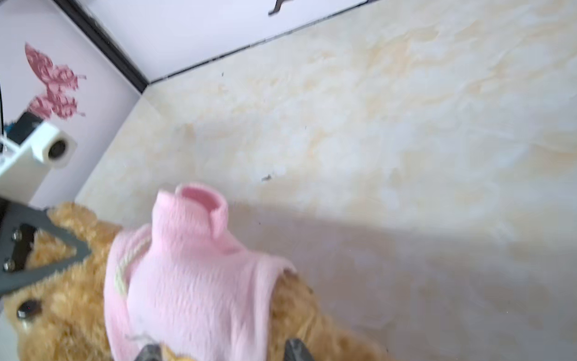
### Quick one: the point at (223, 29) nearer the lens than the point at (178, 318)? Return a boolean.
false

### How far does the point at (405, 258) lie from the point of view of this shot (centimeters)? Number only.
26.9

### Let me know the depth of the point at (179, 230). Give it in centimeters. Number only.
17.1

### For this image, is the point at (255, 21) less than 30 cm away from the camera? Return a boolean.
false

